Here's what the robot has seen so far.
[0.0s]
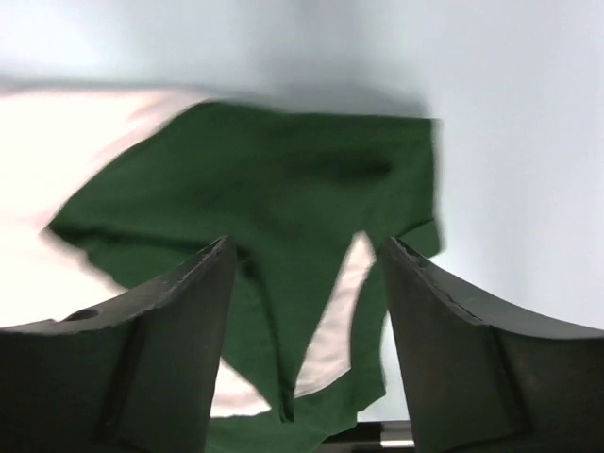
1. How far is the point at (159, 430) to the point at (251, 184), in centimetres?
15.7 cm
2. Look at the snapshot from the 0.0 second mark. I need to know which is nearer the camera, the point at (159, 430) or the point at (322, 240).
the point at (159, 430)
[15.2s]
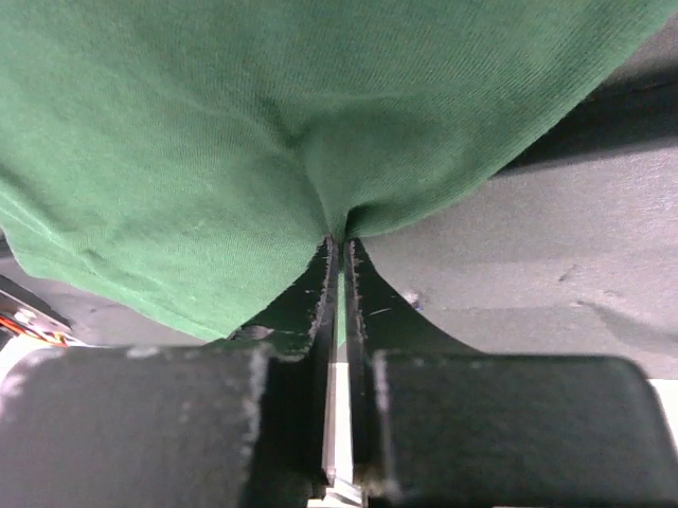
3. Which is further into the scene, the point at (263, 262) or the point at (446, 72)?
the point at (263, 262)
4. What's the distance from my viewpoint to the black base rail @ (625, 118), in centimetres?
10.7 cm
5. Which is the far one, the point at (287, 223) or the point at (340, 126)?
the point at (287, 223)
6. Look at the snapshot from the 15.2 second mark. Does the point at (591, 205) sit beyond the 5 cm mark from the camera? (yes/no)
yes
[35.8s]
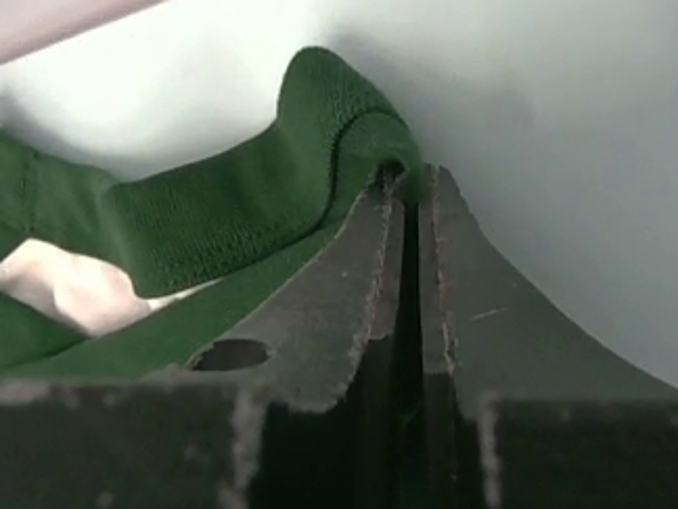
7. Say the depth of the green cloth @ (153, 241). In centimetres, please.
21.9 cm
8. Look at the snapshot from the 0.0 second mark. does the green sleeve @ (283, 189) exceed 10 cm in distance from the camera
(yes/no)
yes
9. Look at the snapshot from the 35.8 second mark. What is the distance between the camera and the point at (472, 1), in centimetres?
18.9 cm
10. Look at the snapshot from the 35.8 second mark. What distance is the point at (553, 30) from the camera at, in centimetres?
17.7 cm
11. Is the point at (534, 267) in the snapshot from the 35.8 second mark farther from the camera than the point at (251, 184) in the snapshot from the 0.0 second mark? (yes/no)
no
